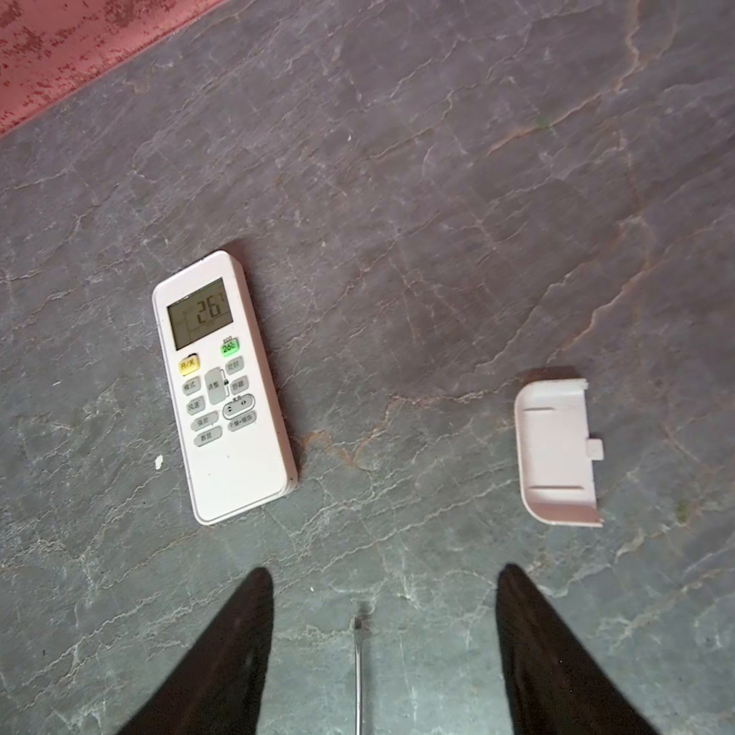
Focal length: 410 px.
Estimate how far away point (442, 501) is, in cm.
19.1
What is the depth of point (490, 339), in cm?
19.8
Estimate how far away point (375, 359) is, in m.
0.212
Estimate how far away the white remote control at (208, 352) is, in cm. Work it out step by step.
True size ~ 12.9 cm
Edges: (187, 267), (249, 508)
Size in pixels = sqrt((249 - 187)**2 + (508 - 267)**2) = 249 px
Distance = focal length * true size / size in pixels = 410 * 12.9 / 249 = 21.2 cm
